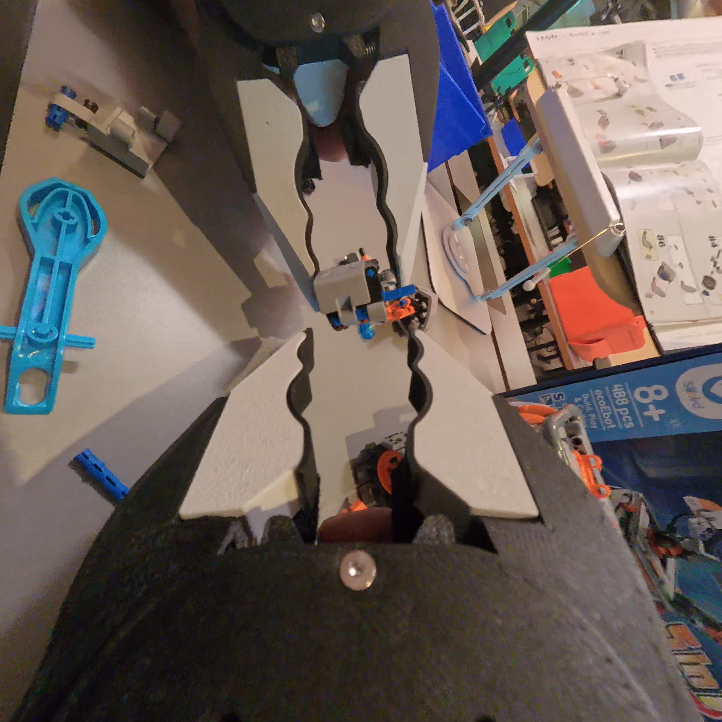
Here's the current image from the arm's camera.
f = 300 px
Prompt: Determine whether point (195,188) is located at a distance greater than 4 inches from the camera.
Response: Yep.

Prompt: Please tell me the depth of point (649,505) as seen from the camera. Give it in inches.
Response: I'd estimate 10.3 inches.

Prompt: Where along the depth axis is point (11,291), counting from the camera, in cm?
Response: Estimated at 11.3 centimetres.

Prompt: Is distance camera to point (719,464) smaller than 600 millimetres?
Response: Yep.

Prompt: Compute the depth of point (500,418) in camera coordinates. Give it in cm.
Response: It's about 8.5 centimetres away.

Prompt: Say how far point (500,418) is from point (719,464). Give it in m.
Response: It comes to 0.292 metres.

